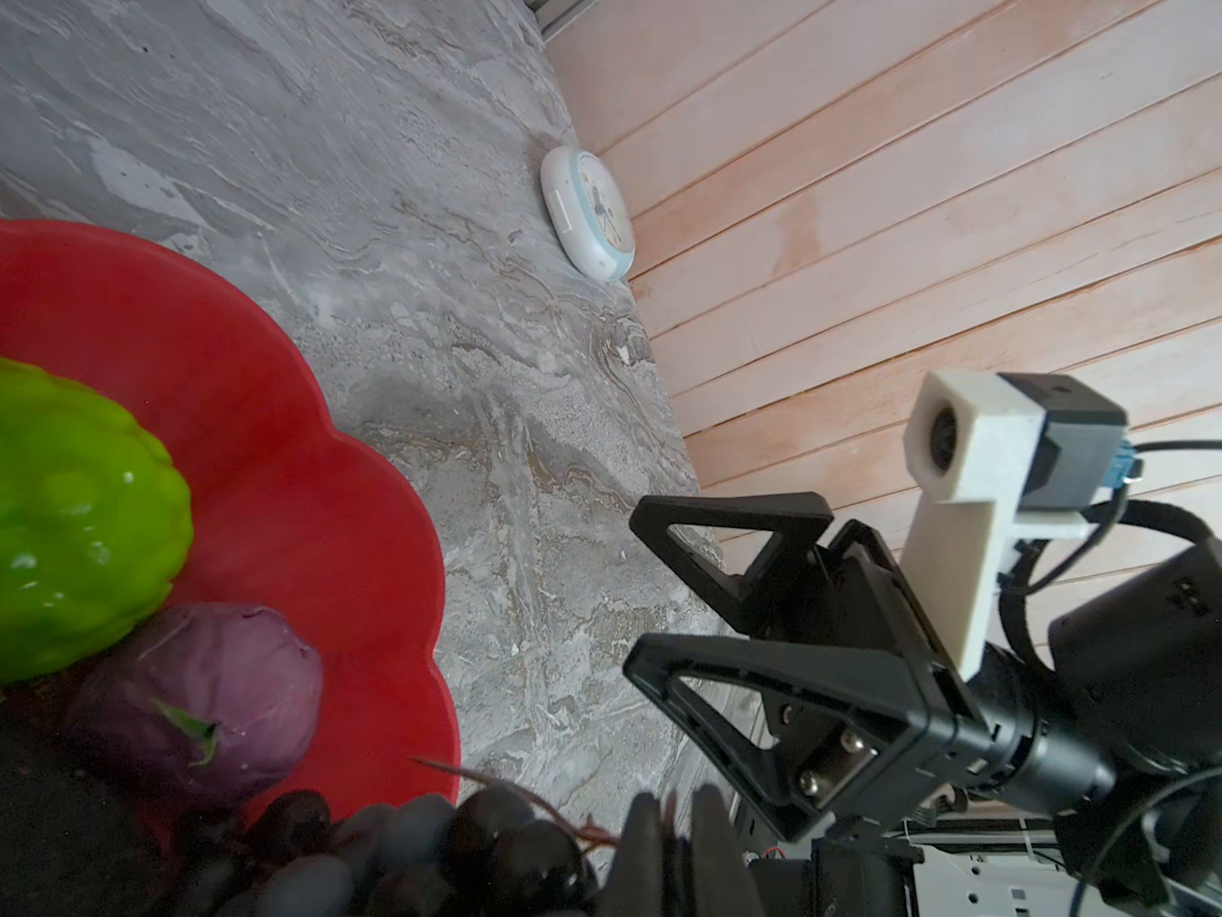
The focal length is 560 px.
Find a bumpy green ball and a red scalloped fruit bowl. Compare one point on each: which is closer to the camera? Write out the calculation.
Bumpy green ball: pixel (41, 497), depth: about 11.6 cm
Red scalloped fruit bowl: pixel (80, 301), depth: about 15.5 cm
Compare the depths: 11.6 < 15.5
Closer: bumpy green ball
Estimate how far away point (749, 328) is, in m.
0.639
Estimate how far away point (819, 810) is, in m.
0.169
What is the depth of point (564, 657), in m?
0.357
